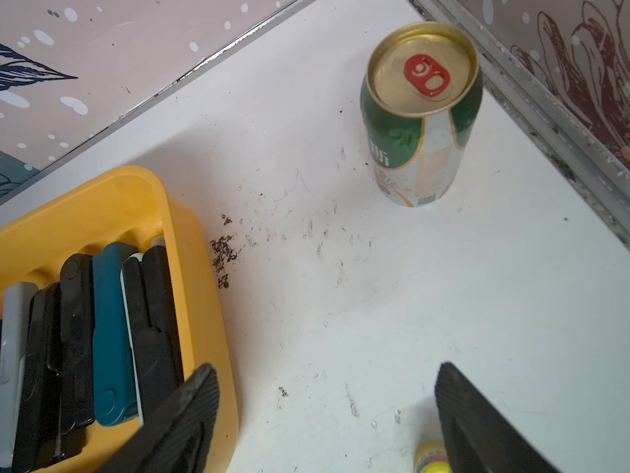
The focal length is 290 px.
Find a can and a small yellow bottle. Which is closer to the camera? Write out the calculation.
Can: pixel (423, 85), depth ≈ 14.1 cm
Small yellow bottle: pixel (431, 454), depth ≈ 17.6 cm
Compare the depths: 14.1 < 17.6
Answer: can
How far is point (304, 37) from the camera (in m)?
0.327
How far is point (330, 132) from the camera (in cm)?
28.3
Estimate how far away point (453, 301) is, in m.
0.215
